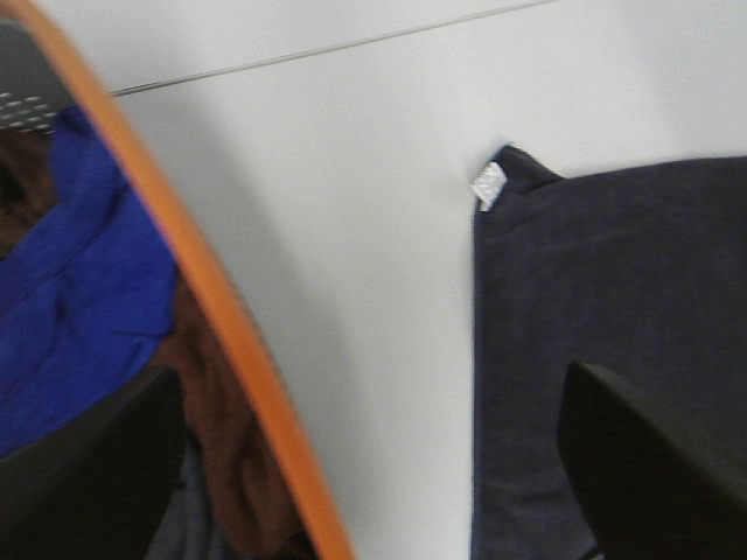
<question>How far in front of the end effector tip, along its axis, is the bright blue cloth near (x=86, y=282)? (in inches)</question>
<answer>Approx. 9.2 inches.</answer>
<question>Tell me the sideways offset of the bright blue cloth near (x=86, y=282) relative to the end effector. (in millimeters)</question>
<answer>It's 174 millimeters to the left.</answer>
